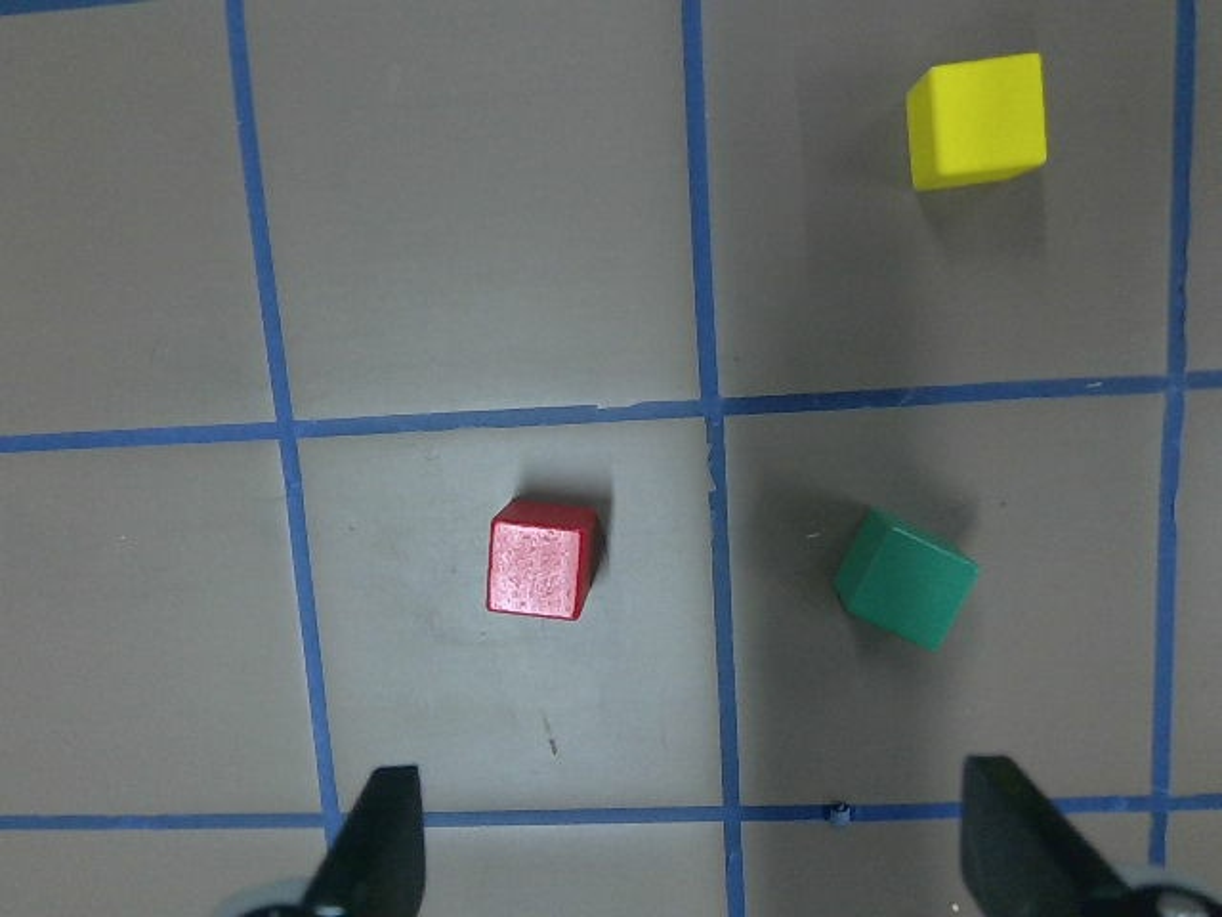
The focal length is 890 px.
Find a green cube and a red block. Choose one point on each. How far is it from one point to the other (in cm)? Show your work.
Green cube: at (905, 581), depth ≈ 43.9 cm
Red block: at (541, 553), depth ≈ 45.1 cm
Gap in the image plane ≈ 18.2 cm
Depth gap = 45.1 - 43.9 = 1.2 cm
Distance = √(gap in the image plane² + depth gap²) = √(18.2² + 1.2²) = 18.2 cm
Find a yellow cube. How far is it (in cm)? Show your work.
Location: (974, 109)
Edges: (968, 61), (984, 182)
Apparent span = √((984 - 968)² + (182 - 61)²) = 122 px
True span ≈ 5.5 cm
Depth = focal length × true span / apparent span = 890 × 5.5 / 122 = 40.1 cm
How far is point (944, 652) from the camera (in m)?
0.496
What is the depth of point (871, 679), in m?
0.502
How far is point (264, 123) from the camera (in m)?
0.476
